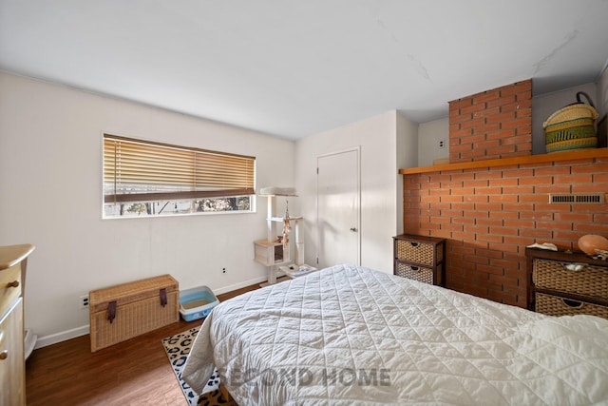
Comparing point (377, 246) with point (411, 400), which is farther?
point (377, 246)

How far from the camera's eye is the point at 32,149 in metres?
2.03

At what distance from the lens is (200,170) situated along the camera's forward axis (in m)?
3.10

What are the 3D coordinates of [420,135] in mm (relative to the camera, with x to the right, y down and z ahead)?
(1657, -960, 3232)

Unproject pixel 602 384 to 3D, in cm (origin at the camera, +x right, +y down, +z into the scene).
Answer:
(98, 59, 74)

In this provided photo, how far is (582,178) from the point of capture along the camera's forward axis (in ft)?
6.39

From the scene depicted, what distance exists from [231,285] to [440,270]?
9.07 feet

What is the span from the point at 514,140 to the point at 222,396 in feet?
11.0

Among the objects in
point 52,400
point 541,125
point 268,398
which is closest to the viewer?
point 268,398

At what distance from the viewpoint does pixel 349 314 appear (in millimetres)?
1386

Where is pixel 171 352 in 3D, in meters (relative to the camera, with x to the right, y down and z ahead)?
(-1.18, 1.33, 2.03)

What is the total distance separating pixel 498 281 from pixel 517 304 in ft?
0.79

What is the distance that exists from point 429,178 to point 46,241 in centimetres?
404

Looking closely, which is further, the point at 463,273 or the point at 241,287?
the point at 241,287

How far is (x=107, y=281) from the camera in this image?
2.37 metres

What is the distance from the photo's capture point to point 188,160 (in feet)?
9.78

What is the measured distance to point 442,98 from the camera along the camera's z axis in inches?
98.3

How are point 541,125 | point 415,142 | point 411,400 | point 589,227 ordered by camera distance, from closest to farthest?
point 411,400 < point 589,227 < point 541,125 < point 415,142

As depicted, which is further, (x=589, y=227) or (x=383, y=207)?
(x=383, y=207)

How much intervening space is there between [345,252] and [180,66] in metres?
2.90

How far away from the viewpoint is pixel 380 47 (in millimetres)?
1649

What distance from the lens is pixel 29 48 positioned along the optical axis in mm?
1626

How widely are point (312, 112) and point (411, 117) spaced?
1340mm
